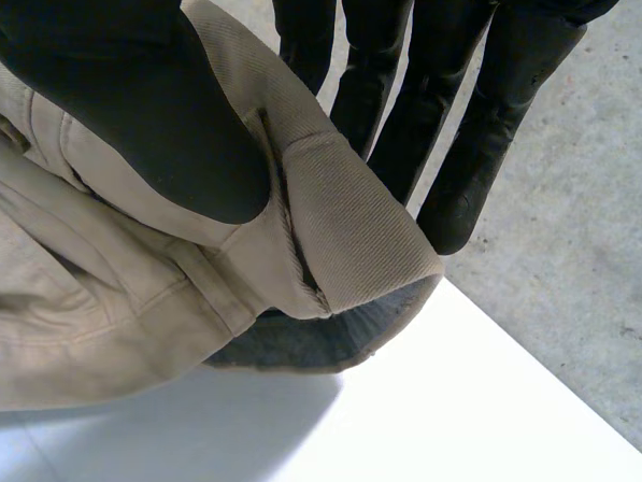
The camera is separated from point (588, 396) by 569mm.
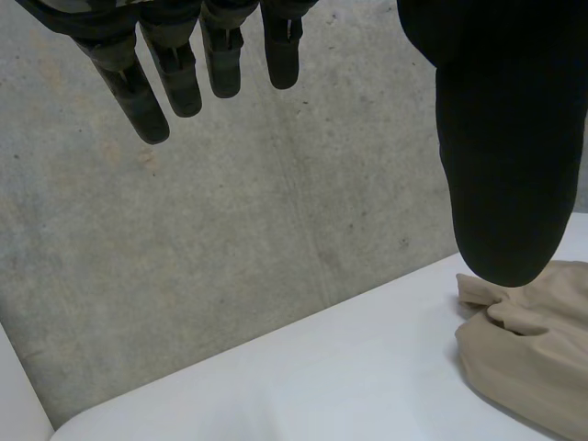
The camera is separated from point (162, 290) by 688mm.
